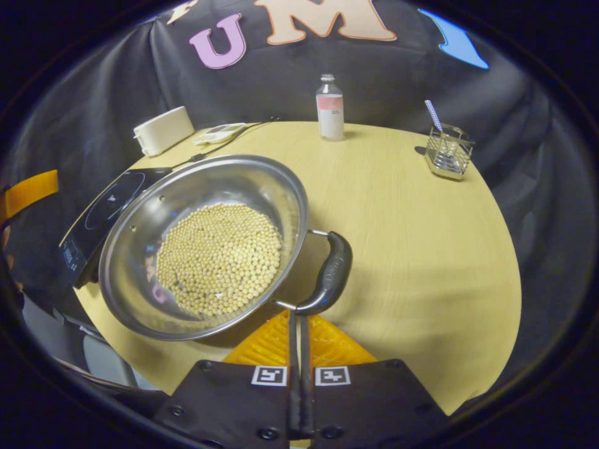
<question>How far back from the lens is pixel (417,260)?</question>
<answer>203 millimetres.</answer>
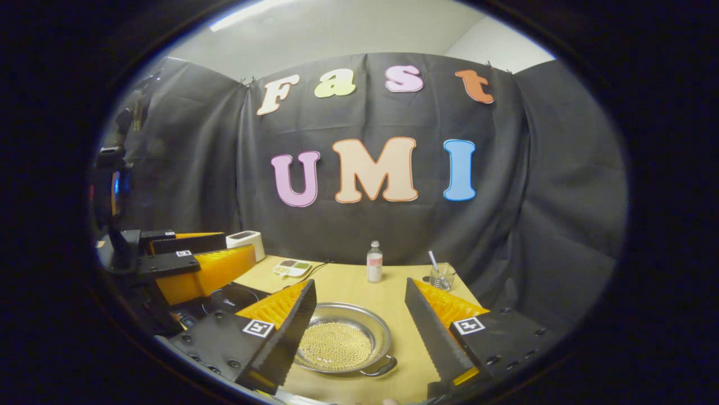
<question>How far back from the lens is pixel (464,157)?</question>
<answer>687 millimetres.</answer>
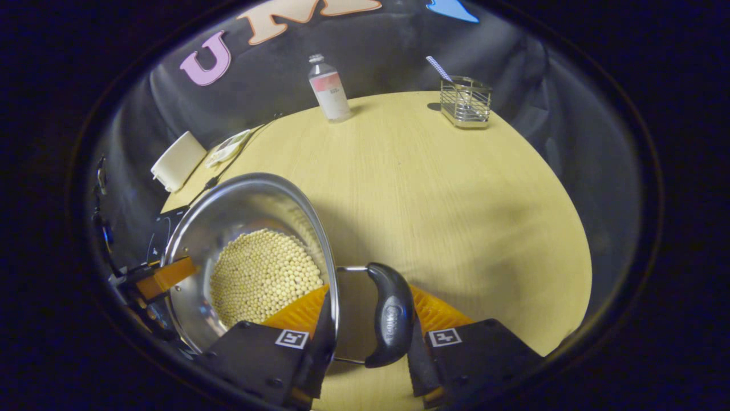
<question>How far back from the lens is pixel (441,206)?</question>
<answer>191 millimetres.</answer>
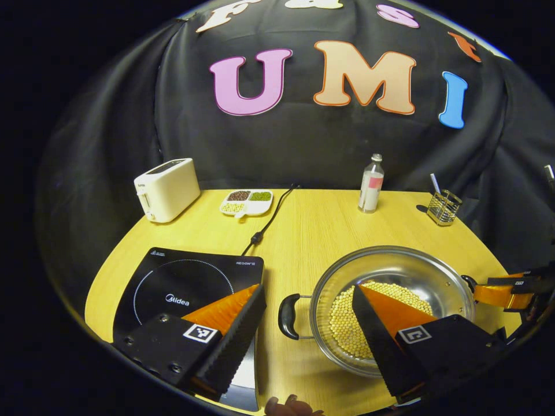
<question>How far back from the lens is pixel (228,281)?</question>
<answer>260 millimetres.</answer>
